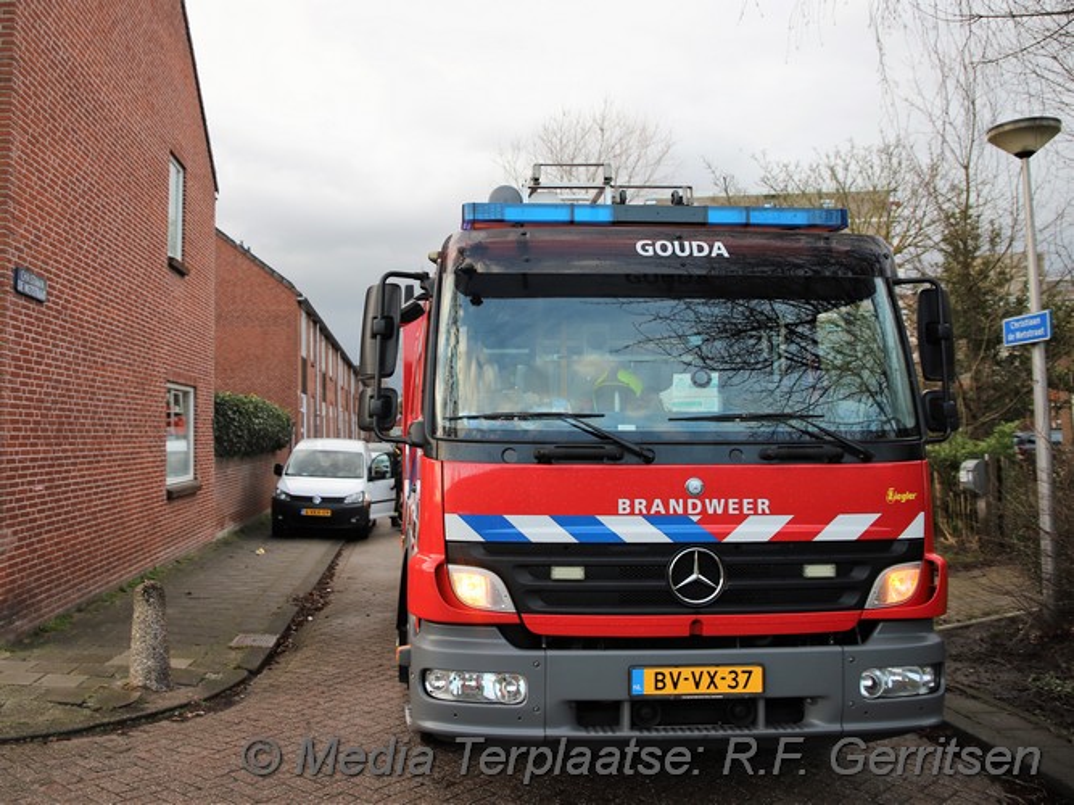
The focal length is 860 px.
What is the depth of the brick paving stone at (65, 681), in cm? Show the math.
Opposite edges: (38, 680), (85, 680)
Actual span ~ 32.0 cm
Apparent span = 85 - 38 = 47 px
Depth = focal length * actual span / apparent span = 860 * 32.0 / 47 = 585.5 cm
